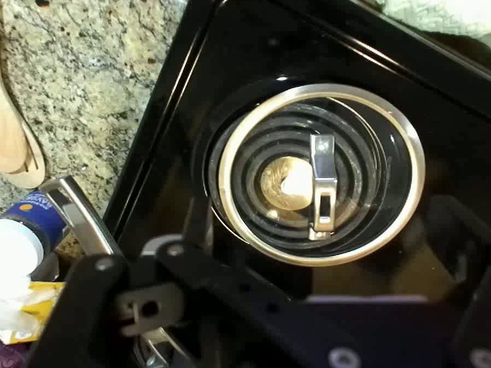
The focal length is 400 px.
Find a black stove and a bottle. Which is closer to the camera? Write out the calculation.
Black stove: pixel (275, 38), depth ≈ 31.4 cm
Bottle: pixel (19, 237), depth ≈ 40.8 cm
Depths: 31.4 < 40.8
Closer: black stove
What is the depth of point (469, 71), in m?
0.301
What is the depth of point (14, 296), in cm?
47.4
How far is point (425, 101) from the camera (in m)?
0.321
